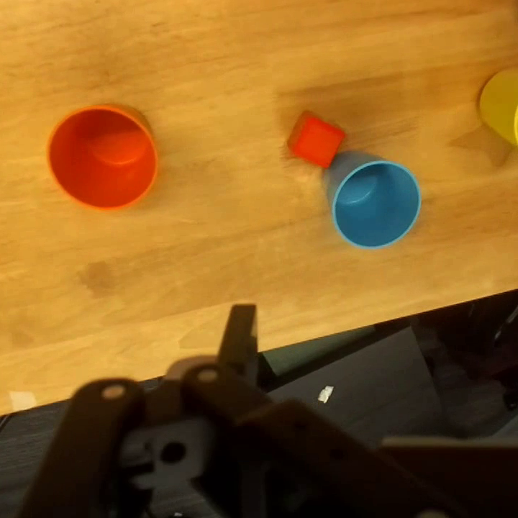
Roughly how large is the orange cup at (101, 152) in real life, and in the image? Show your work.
True size ≈ 8.8 cm
Endpoints: (81, 109), (125, 205)
Size in pixels = sqrt((125 - 81)^2 + (205 - 109)^2) = 106 px
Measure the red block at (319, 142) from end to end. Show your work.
True size ≈ 4.3 cm
Endpoints: (294, 129), (336, 151)
Size in pixels = sqrt((336 - 294)^2 + (151 - 129)^2) = 47 px
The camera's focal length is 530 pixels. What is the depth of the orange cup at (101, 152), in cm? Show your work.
Distance = focal length * true size / size in pixels = 530 * 8.8 / 106 = 44.0 cm
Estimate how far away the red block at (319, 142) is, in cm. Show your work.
Distance = focal length * true size / size in pixels = 530 * 4.3 / 47 = 48.5 cm
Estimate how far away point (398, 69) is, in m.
0.483
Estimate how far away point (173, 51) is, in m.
0.444
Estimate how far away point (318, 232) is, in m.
0.540
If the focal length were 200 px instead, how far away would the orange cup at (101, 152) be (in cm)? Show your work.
Distance = focal length * true size / size in pixels = 200 * 8.8 / 106 = 16.6 cm
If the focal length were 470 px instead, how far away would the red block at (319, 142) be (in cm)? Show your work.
Distance = focal length * true size / size in pixels = 470 * 4.3 / 47 = 43.0 cm
